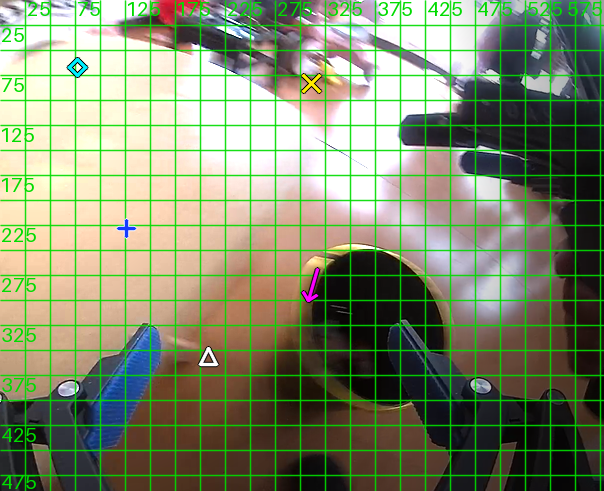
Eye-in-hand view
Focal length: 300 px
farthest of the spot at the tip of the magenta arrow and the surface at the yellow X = surface at the yellow X
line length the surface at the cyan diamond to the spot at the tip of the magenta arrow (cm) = 42.3
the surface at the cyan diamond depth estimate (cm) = 24.7
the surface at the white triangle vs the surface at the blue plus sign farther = surface at the white triangle
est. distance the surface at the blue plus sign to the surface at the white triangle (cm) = 45.0
